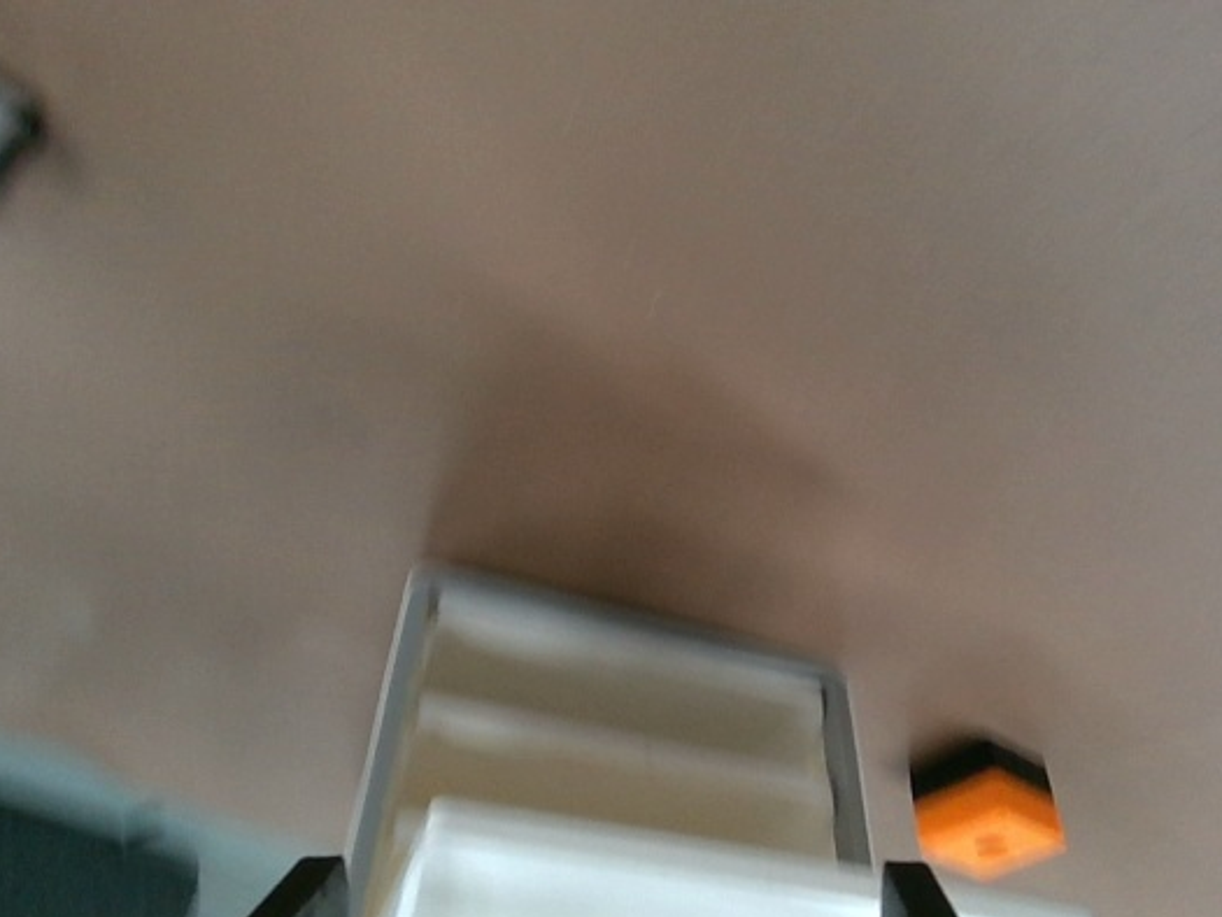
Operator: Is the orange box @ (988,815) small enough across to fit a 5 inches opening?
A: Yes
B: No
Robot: A
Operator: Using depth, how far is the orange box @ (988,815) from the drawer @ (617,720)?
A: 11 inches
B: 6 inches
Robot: A
